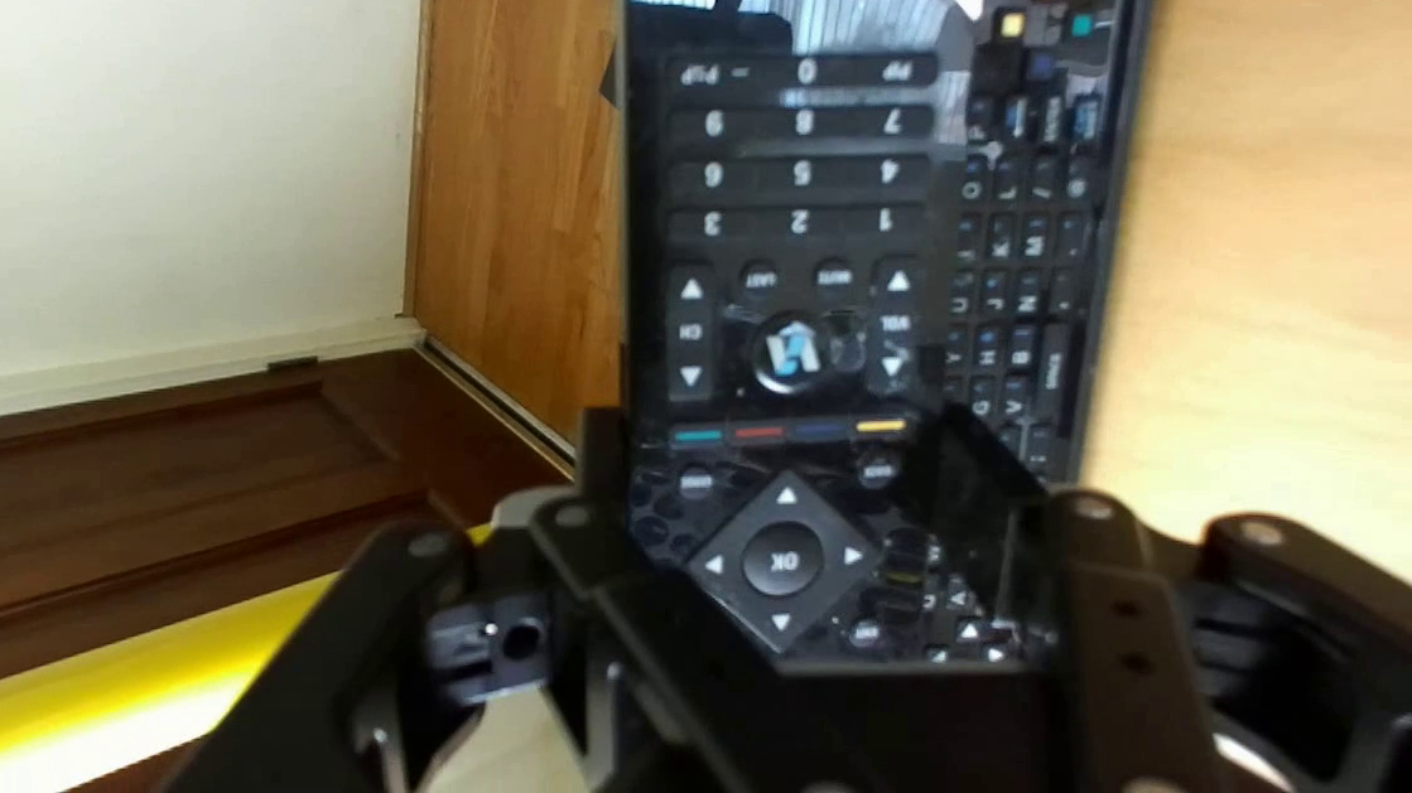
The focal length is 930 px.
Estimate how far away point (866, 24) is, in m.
0.139
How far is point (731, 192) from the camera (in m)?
0.144
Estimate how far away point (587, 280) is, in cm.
159.8
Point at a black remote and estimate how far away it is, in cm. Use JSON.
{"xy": [876, 133], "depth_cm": 14.4}
